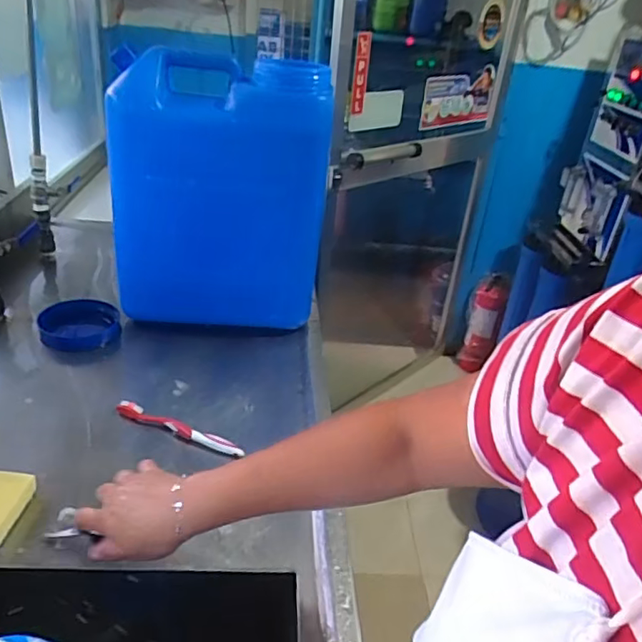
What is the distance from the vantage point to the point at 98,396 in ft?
2.62

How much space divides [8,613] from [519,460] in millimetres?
581

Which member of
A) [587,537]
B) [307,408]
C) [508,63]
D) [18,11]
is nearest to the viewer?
[587,537]

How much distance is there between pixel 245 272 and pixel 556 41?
5.481 ft

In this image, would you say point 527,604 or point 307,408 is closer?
point 527,604

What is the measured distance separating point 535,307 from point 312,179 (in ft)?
4.38

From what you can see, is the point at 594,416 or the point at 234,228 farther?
the point at 234,228

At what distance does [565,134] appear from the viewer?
211.9 cm

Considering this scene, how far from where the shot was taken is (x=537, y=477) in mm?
291

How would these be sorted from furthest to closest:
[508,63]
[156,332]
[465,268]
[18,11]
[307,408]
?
[465,268]
[508,63]
[18,11]
[156,332]
[307,408]

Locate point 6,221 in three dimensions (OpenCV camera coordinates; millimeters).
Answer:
(-674, -214, 1201)

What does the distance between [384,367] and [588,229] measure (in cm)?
100.3

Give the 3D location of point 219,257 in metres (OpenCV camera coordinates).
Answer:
(-0.162, -0.101, 0.898)

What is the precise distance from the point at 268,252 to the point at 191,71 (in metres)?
0.29

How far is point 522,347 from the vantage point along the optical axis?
13.51 inches

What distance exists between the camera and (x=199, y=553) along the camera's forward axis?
0.59 meters

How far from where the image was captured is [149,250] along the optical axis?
0.87 meters

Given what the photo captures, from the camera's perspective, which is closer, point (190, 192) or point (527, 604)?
point (527, 604)

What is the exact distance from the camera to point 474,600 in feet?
0.94

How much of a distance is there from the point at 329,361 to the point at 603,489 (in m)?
2.22

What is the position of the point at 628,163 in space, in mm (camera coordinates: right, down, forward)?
(990, -508, 1808)

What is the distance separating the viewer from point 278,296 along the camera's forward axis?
3.107ft

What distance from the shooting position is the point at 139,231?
2.789ft
